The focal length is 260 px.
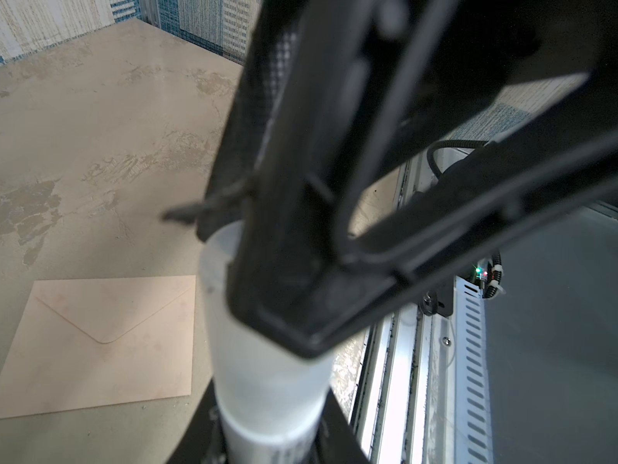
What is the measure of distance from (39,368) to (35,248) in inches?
4.96

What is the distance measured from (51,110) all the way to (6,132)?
0.068 metres

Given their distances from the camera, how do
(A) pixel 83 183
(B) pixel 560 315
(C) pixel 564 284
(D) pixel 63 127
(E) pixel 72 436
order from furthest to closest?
(C) pixel 564 284 > (B) pixel 560 315 > (D) pixel 63 127 > (A) pixel 83 183 > (E) pixel 72 436

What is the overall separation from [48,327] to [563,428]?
1.792ft

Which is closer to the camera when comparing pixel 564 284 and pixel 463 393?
pixel 463 393

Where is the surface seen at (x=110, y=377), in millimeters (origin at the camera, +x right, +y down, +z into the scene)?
(-182, 125, 217)

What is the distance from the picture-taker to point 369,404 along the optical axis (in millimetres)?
284

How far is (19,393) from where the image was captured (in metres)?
0.190

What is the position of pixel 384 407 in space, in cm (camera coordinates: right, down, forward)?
(7.4, 16.8, 28.8)

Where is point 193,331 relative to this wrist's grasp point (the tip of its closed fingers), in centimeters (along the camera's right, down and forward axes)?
(-10.6, 4.9, 16.5)

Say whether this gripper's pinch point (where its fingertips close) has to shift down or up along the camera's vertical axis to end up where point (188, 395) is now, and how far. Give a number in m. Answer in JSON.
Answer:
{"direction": "down", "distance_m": 0.093}

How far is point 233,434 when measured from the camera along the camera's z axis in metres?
0.061

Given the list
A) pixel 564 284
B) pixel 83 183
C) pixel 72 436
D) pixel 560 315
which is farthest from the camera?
pixel 564 284

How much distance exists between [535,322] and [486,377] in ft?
0.422

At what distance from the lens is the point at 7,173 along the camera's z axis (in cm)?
27.9

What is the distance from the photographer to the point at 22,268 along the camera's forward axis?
0.770 feet

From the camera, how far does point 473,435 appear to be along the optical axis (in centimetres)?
29.9

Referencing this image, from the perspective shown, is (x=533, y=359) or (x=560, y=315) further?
(x=560, y=315)

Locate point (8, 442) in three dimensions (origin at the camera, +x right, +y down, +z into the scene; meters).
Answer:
(-0.237, 0.156, 0.175)

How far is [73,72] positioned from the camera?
0.410m

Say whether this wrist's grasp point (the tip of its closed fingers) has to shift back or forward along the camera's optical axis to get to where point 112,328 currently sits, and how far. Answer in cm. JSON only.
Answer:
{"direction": "forward", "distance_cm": 14.1}

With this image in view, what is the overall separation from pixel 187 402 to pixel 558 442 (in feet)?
1.269

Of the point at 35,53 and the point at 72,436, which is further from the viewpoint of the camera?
the point at 35,53

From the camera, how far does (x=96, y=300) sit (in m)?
0.242

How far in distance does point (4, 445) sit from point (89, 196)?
242 mm

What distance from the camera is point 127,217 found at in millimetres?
301

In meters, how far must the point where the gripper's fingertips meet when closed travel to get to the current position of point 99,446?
0.219
